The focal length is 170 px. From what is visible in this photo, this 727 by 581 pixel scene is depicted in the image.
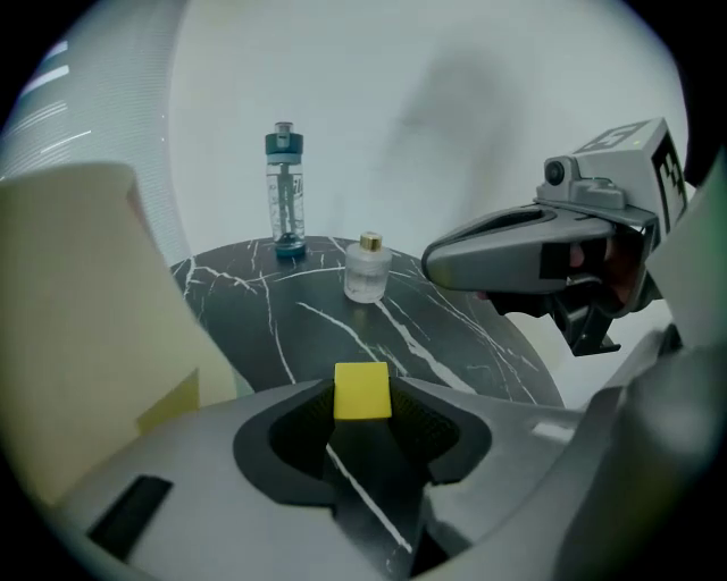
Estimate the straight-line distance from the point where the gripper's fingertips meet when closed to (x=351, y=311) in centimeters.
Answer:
13.9

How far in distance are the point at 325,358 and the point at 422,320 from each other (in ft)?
0.482

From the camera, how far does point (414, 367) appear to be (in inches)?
7.15

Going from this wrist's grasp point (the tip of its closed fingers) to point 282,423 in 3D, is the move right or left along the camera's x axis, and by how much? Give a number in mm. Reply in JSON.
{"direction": "left", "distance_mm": 41}

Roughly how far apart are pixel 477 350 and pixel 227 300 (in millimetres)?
377

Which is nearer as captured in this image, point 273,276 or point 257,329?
point 257,329

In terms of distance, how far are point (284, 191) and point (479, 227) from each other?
31.3 centimetres

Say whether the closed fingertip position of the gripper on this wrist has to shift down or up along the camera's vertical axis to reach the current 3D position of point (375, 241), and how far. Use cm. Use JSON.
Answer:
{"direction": "up", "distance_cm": 12.0}

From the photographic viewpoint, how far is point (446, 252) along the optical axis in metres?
0.084

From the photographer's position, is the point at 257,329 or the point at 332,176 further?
the point at 332,176

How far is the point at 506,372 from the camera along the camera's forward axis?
177 millimetres

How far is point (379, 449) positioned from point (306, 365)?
10.8cm

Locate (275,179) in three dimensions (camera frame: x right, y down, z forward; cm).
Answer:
(-15.8, -20.2, 25.8)

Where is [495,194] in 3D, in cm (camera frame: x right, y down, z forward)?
(35.1, -25.8, 35.3)

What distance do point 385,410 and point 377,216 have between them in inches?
20.67

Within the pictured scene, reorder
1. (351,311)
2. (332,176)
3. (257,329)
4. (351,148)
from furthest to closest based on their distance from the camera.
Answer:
(332,176) → (351,148) → (351,311) → (257,329)

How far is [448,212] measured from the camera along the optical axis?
0.435m

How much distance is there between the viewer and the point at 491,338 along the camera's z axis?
22.5cm

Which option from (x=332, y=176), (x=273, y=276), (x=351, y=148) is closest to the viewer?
(x=273, y=276)

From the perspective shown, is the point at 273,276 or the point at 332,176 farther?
the point at 332,176

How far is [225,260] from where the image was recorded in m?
0.321

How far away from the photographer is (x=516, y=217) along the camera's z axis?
9.2 cm

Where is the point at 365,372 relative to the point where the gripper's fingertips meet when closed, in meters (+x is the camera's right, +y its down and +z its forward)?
(-0.007, 0.001, -0.003)

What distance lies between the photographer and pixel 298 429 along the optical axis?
0.065 meters

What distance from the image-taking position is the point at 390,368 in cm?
17.8

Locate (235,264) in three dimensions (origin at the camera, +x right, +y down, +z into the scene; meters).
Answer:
(-0.269, -0.056, 0.312)

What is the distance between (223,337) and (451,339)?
0.301 meters
